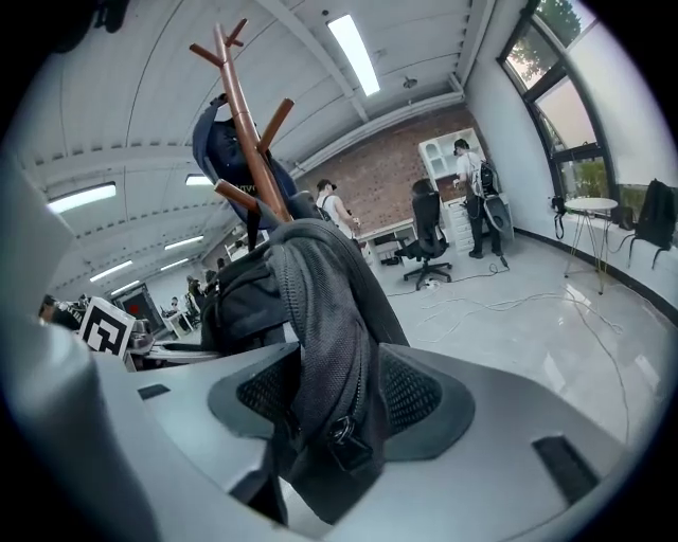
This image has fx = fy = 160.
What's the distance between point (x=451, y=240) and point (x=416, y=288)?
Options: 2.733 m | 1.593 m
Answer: 1.593 m
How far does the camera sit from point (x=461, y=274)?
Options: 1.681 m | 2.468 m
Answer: 1.681 m
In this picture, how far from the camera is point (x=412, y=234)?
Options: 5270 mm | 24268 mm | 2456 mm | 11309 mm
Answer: 2456 mm
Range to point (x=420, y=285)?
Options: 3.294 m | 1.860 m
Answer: 1.860 m
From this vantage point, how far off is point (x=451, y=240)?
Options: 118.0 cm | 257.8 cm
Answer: 257.8 cm
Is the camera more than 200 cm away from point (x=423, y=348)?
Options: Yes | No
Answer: No
